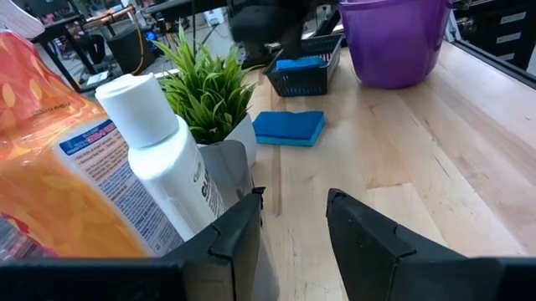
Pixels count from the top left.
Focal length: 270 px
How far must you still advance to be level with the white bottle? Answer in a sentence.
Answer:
I'd say 0.7 inches.
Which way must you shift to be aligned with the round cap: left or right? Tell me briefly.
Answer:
From what I can see, left.
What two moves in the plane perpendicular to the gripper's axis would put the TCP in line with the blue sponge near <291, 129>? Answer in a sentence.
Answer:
Move the gripper 0.7 inches right and 1.5 inches down.
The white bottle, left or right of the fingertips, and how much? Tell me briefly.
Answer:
Something like 2.3 inches left.
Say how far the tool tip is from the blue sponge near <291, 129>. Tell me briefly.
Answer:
10.4 inches, roughly.
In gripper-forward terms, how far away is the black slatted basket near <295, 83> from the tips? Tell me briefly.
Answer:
Around 14.4 inches to go.
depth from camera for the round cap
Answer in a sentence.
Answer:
The round cap sits about 4.5 inches away.
